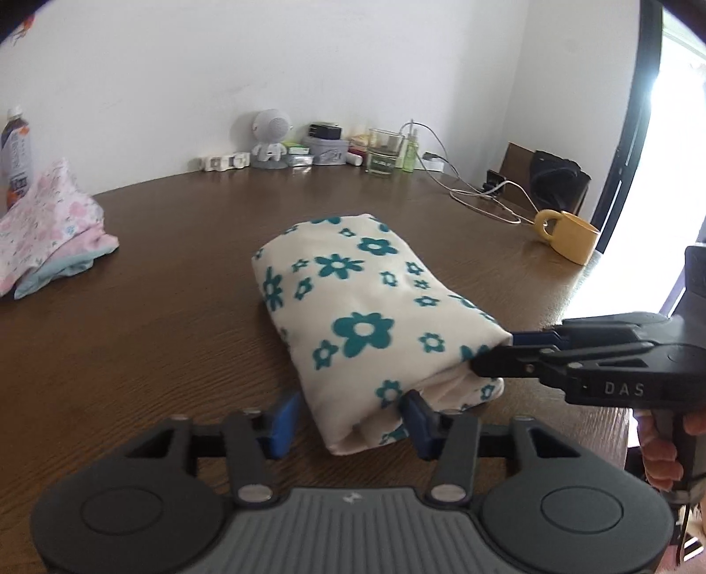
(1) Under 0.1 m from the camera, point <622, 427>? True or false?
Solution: False.
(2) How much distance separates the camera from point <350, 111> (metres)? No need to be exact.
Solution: 0.76 m.
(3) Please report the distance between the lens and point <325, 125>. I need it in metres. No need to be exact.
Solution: 0.71 m.
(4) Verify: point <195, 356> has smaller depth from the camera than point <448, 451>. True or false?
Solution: False.
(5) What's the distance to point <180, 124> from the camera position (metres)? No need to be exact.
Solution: 0.50 m.
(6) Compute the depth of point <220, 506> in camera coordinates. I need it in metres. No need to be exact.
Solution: 0.05 m.
